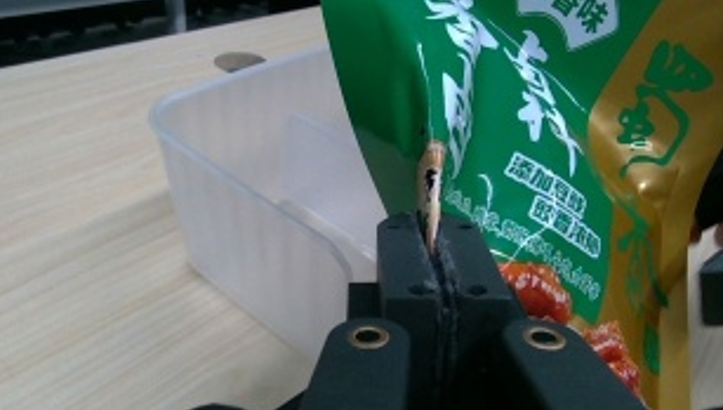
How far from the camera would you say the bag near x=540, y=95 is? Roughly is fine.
15 centimetres

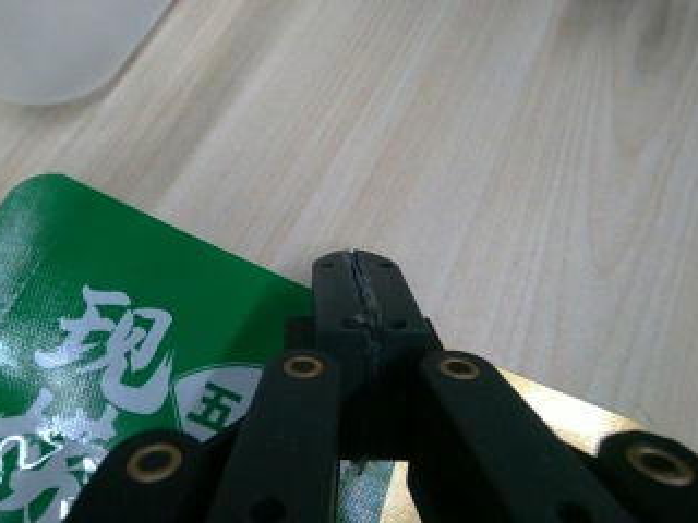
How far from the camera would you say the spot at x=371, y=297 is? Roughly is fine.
9 centimetres

